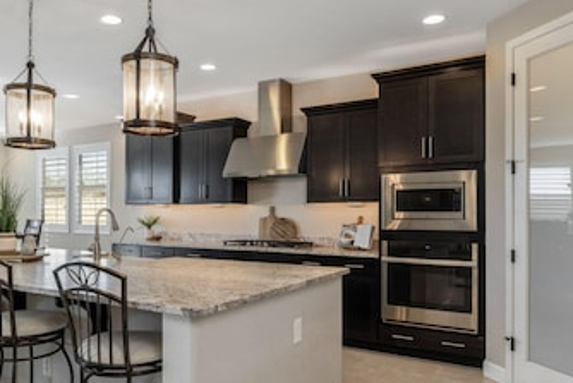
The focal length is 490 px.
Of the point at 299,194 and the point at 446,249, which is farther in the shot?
the point at 299,194

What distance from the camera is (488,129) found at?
4.04 m

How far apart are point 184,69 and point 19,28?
1685 millimetres

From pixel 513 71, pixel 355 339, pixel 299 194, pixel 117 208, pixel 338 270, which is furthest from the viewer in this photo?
pixel 117 208

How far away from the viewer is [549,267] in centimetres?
345

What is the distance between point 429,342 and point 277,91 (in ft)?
10.1

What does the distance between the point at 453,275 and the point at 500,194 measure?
0.80m

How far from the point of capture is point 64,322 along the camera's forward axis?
8.32 ft

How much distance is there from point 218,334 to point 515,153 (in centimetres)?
275

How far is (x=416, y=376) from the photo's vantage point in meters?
3.91

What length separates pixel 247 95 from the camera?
6163mm

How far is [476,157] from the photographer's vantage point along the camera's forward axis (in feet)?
13.9

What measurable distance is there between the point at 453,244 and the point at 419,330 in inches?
31.9

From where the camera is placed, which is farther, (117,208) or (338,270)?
(117,208)

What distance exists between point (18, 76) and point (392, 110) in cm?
371

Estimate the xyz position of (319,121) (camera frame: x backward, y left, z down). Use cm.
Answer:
(-524, -32, -72)

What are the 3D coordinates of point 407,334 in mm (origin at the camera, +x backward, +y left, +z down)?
(-4417, -1054, 1280)

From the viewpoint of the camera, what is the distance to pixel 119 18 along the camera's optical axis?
3.75m

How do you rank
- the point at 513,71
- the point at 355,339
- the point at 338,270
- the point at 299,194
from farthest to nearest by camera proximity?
the point at 299,194, the point at 355,339, the point at 513,71, the point at 338,270

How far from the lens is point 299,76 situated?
5558 millimetres

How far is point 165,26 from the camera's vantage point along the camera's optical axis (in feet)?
13.0

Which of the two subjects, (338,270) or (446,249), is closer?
(338,270)

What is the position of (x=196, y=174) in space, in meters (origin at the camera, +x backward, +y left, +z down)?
(-6.03, 1.15, -0.20)
